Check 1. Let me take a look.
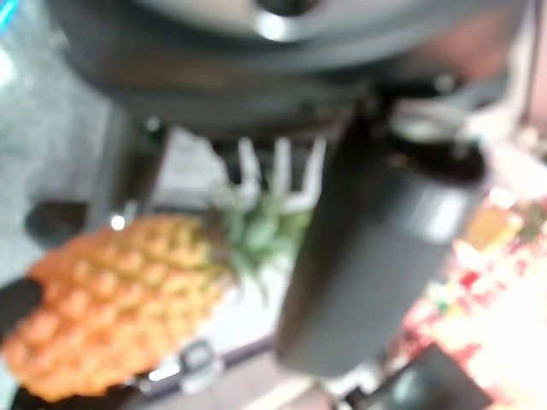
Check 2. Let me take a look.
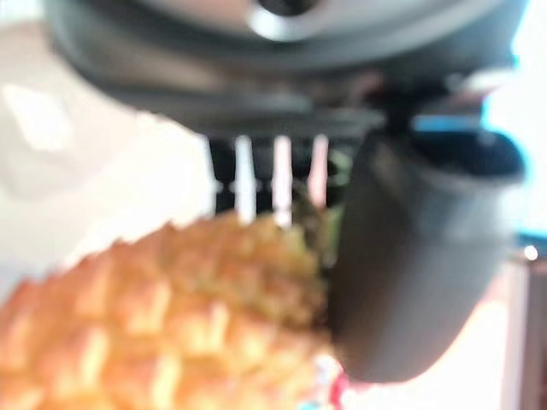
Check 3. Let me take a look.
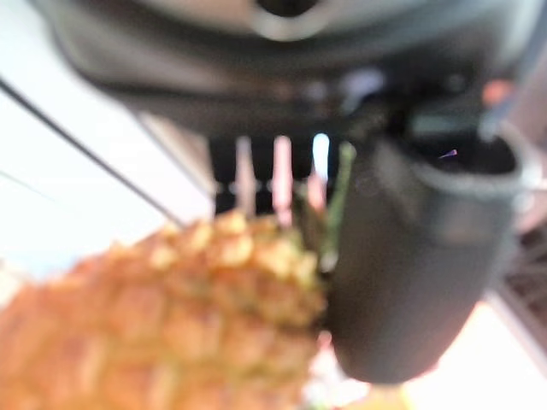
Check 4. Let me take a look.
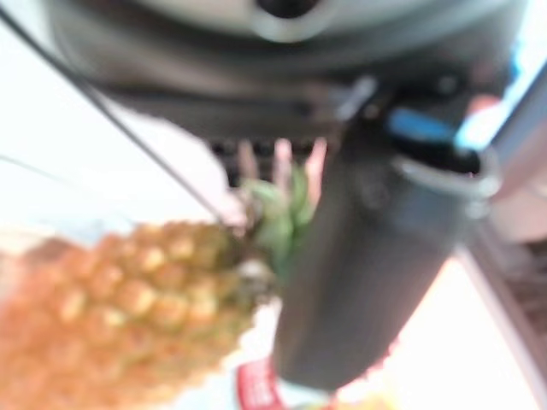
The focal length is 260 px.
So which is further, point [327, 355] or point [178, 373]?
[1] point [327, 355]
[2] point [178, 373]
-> 2
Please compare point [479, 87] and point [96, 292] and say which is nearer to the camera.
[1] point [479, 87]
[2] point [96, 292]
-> 1
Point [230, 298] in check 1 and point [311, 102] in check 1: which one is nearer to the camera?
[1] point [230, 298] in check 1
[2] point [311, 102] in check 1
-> 2
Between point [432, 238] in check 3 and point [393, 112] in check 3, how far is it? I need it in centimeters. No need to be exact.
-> 3 centimeters
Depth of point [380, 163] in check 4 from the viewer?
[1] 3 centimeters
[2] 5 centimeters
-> 2
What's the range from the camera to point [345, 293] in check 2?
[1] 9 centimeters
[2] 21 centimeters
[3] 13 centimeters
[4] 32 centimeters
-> 1
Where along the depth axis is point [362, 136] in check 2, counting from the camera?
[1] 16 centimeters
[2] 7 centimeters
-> 2
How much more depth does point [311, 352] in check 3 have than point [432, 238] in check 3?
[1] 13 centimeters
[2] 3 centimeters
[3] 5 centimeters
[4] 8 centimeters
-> 2
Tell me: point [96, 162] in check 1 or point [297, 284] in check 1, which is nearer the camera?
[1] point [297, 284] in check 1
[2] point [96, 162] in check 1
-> 1
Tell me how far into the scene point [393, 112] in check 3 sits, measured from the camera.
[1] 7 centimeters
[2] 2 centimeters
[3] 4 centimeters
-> 1
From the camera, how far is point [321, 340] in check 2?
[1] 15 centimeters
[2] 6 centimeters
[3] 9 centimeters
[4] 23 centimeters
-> 3
